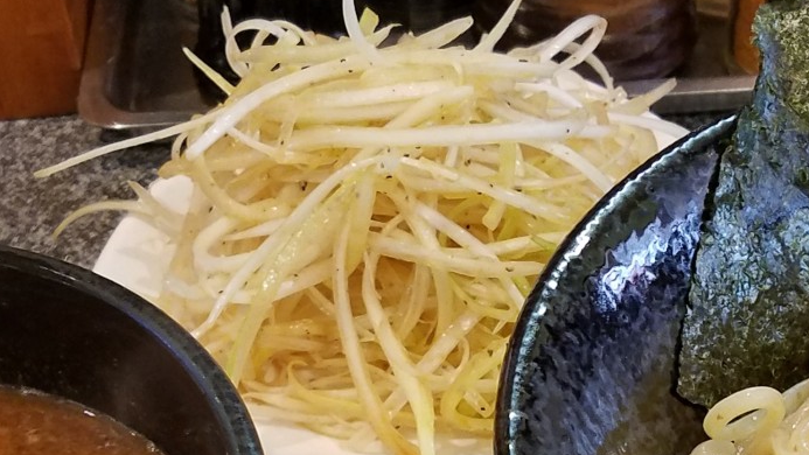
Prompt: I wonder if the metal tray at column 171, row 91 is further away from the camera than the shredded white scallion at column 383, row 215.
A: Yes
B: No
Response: A

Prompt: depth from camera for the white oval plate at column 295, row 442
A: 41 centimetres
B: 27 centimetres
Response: A

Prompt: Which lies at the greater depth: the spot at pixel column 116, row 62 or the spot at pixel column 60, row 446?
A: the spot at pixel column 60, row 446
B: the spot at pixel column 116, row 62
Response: B

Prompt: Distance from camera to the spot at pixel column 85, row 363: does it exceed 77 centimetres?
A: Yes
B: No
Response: B

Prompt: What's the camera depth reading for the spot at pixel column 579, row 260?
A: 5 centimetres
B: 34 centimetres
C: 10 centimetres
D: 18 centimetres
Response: B

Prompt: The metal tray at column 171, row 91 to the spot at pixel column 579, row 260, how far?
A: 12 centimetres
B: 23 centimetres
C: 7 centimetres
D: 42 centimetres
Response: B

